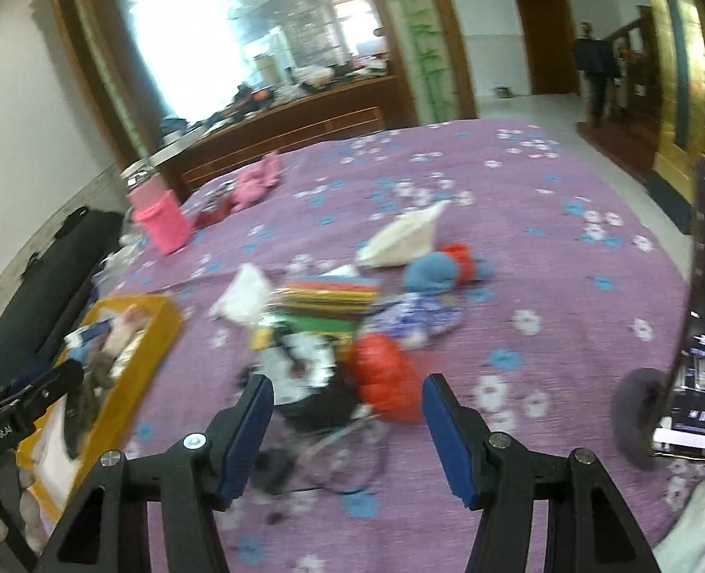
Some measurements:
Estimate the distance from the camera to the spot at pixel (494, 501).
0.052 m
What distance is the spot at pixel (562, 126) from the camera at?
2.328 m
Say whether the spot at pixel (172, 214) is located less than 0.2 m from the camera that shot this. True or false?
false
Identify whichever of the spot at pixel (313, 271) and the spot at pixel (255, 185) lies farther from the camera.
the spot at pixel (255, 185)
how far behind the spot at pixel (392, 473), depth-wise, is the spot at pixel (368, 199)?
0.257 m
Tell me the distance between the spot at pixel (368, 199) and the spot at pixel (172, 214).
0.356 m
